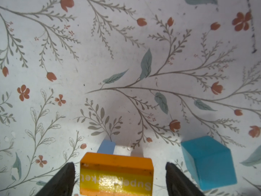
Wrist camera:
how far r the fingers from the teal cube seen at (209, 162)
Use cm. 7.4 cm.
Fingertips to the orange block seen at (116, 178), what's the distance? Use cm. 0.6 cm.
